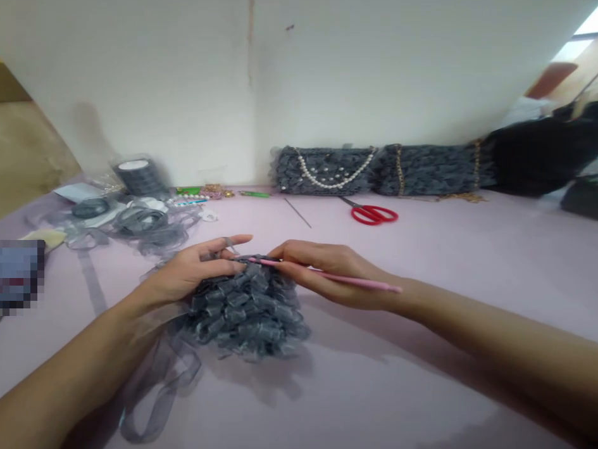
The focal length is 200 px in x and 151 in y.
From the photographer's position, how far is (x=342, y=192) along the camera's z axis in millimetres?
553

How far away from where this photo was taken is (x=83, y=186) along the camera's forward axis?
0.390 metres

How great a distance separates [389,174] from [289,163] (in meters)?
0.235

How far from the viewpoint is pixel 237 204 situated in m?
0.479

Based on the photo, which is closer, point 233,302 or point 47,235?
point 233,302

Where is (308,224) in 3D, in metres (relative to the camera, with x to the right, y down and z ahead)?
(0.017, 0.001, 0.445)

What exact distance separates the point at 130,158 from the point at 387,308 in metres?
0.606

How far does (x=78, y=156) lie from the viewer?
35.7cm

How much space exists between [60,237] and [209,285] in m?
0.408

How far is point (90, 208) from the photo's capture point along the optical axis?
1.114 ft

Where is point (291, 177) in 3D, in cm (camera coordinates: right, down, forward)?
(-2.1, -14.9, 50.2)

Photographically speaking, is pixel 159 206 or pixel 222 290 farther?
pixel 159 206

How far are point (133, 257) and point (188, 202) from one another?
0.219m

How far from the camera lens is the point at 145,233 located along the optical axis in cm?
30.9

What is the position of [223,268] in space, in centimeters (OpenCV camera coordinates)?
(-7.1, 5.7, 18.0)

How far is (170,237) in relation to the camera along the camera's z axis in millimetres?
324

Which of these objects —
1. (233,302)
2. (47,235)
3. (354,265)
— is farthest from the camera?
(47,235)

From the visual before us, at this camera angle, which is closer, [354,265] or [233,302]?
[233,302]

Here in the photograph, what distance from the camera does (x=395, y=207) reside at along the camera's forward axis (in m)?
0.537

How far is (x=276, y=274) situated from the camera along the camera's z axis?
211 millimetres

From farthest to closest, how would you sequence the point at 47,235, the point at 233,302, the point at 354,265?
1. the point at 47,235
2. the point at 354,265
3. the point at 233,302

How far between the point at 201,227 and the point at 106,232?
0.208 meters

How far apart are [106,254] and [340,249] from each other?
39.3 centimetres
